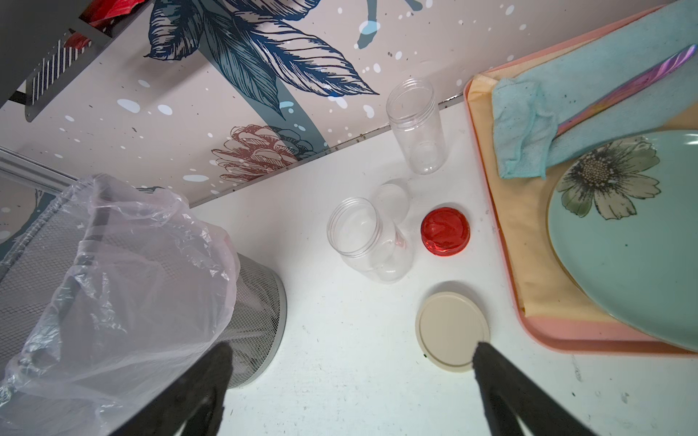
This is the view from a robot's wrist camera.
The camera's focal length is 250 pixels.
Prompt: Homework: in the wrist camera image, how far above or below the gripper axis is the blue cloth at pixel (549, 93)? Roughly is fine.
Response: 78 millimetres up

Prompt: How much reach is still needed along the approach axis to get level with the blue cloth at pixel (549, 93)? Roughly is fine.
Response: 303 millimetres

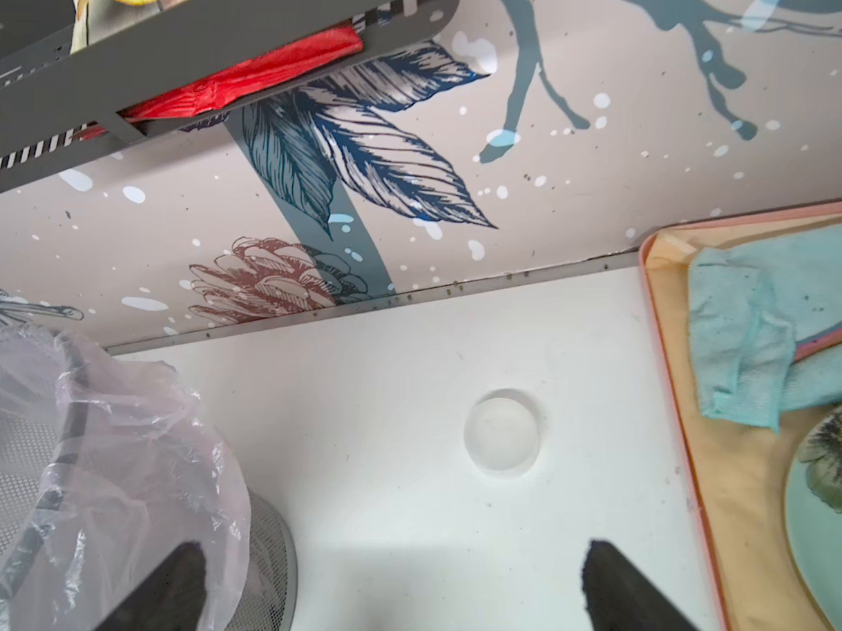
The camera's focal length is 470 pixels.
Prompt: How much reach is still needed along the approach axis to get level with the teal cloth at pixel (771, 291)? Roughly is fine.
Response: 294 millimetres

